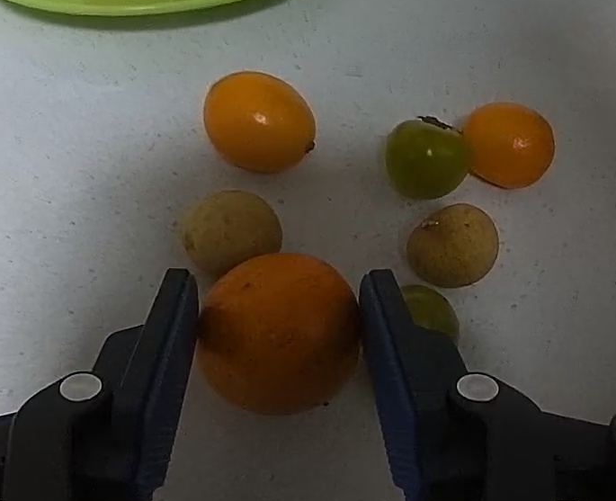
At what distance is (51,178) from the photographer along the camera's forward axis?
17.3 cm

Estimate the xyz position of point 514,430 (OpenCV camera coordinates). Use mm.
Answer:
(30, 27, 73)

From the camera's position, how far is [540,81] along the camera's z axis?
0.764 feet

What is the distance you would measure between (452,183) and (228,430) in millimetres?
105

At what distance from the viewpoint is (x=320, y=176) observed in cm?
18.9

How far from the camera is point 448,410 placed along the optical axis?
81mm

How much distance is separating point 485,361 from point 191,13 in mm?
186

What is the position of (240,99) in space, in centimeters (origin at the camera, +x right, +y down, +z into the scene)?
(-2.1, -4.7, 16.6)

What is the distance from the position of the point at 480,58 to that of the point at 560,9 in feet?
0.29

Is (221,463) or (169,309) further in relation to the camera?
(221,463)

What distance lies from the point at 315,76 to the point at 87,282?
120mm

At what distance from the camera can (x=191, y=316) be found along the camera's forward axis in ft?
0.37

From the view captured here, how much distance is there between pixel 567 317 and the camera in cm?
17.2

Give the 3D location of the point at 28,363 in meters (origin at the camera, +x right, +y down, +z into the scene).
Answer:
(-0.078, 0.035, 0.142)

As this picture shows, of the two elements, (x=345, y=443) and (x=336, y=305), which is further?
(x=345, y=443)

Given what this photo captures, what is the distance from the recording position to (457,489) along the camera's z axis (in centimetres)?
7.2

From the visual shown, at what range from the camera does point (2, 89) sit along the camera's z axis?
0.621ft

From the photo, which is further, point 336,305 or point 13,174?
point 13,174

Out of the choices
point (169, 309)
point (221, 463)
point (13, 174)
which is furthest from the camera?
point (13, 174)

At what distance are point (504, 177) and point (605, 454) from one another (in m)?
0.13

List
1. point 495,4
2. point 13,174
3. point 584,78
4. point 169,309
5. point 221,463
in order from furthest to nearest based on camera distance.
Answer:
point 495,4, point 584,78, point 13,174, point 221,463, point 169,309

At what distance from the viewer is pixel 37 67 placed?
0.20 meters

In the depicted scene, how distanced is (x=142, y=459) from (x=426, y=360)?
48 mm
